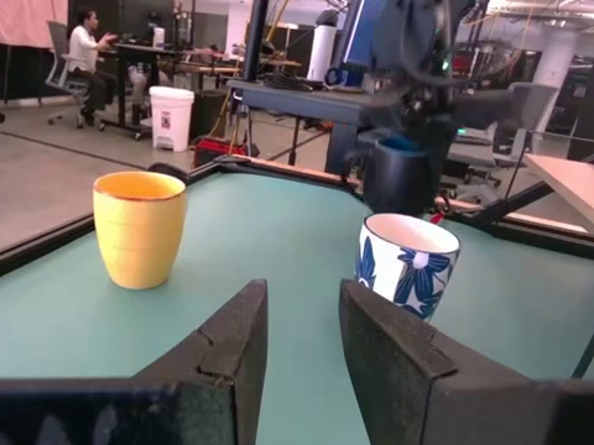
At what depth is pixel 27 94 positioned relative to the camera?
4.038m

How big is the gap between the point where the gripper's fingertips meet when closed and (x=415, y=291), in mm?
241

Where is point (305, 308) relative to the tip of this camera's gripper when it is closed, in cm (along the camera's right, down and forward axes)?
(0.6, 6.9, 30.9)

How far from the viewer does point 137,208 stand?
0.349m

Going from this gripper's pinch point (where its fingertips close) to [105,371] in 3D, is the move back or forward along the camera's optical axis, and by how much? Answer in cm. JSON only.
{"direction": "forward", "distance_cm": 18.6}

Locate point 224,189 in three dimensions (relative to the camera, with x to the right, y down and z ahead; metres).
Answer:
(-0.130, -0.058, 0.708)

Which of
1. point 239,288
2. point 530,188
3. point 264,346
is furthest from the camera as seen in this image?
point 530,188

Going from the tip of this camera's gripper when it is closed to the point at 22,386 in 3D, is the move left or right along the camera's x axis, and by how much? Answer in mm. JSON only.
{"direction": "left", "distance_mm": 26}

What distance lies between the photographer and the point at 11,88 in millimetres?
3848

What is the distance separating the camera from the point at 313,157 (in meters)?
3.423

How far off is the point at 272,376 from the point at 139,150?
3.699m

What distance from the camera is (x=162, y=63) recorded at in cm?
395.1

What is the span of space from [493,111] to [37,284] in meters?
0.493

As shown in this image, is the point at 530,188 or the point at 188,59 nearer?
the point at 530,188

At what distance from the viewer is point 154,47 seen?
3739 millimetres

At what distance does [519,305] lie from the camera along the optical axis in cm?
49.9

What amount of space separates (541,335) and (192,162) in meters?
3.272

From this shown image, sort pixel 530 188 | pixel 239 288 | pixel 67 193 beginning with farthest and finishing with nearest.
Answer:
pixel 67 193 → pixel 530 188 → pixel 239 288

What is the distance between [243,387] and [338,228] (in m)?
0.565

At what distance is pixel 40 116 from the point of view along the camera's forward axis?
4238mm

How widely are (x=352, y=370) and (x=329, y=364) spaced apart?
270mm

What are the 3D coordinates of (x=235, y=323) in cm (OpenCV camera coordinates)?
(-1.2, 1.9, 7.7)

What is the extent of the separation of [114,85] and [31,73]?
3.080 feet

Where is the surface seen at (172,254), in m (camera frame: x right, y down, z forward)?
(-0.128, 0.032, 0.405)

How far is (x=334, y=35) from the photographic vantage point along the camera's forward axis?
1440 millimetres

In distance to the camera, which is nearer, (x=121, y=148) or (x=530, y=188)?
(x=530, y=188)

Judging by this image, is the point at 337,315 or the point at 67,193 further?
the point at 67,193
